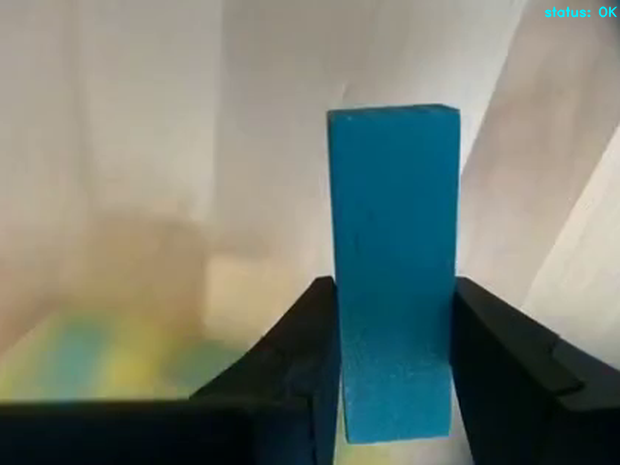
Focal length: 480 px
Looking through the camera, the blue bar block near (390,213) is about 8.7 cm away.
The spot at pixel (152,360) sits 22.7 cm from the camera.
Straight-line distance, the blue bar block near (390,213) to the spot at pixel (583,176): 12.2 cm.
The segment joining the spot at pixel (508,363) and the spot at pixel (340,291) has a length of 3.4 cm.
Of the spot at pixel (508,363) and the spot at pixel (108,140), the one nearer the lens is the spot at pixel (508,363).
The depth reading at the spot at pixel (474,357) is 8.1 cm.
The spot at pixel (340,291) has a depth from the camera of 9.2 cm.
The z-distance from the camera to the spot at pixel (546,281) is 19.9 cm.
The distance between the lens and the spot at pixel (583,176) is 17.1 cm.
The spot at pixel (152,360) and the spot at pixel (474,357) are 18.1 cm apart.
